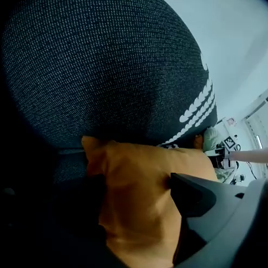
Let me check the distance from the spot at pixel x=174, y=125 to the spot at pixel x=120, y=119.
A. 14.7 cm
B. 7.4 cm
A.
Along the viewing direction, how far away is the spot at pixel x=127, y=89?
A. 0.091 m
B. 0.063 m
A.
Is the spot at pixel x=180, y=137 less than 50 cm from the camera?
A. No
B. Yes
B.
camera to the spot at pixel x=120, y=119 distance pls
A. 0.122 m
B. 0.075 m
A.
